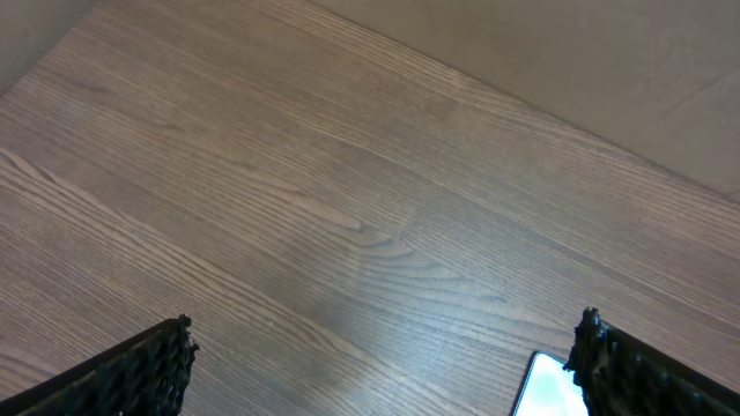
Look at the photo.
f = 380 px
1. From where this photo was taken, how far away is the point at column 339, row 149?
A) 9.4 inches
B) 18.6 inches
B
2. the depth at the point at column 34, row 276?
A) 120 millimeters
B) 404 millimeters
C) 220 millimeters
B
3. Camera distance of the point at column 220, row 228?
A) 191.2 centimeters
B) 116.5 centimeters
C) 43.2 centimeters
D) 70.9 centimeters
C
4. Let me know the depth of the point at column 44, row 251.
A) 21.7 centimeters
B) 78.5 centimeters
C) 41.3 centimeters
C
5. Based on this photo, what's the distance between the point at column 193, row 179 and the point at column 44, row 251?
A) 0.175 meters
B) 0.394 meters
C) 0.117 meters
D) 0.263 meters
A
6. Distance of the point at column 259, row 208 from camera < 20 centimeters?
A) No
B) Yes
A
